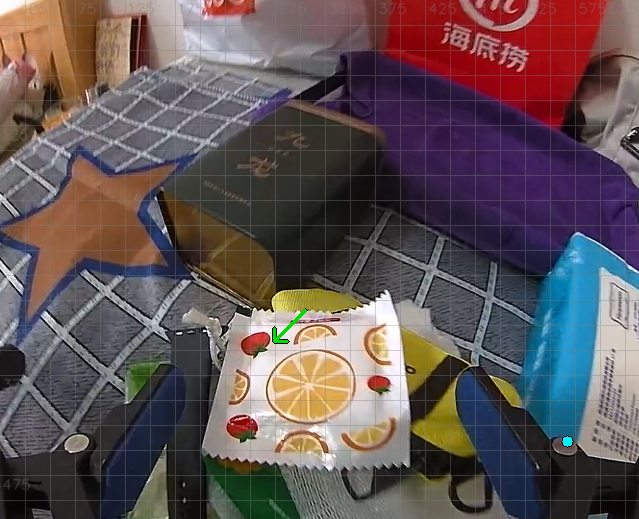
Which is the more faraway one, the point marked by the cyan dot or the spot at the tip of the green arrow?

The spot at the tip of the green arrow.

